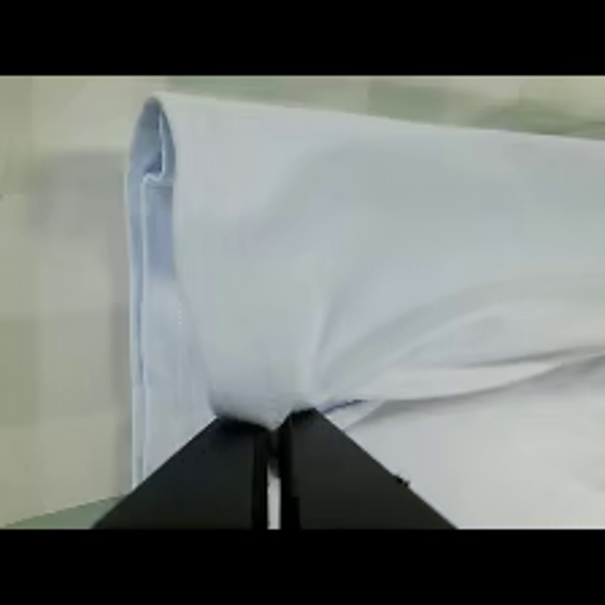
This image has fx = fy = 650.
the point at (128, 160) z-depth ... 21.1 centimetres.
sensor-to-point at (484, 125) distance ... 28.2 centimetres.
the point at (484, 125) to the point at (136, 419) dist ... 19.2 centimetres.
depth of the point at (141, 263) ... 21.8 centimetres.
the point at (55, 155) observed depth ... 19.9 centimetres.
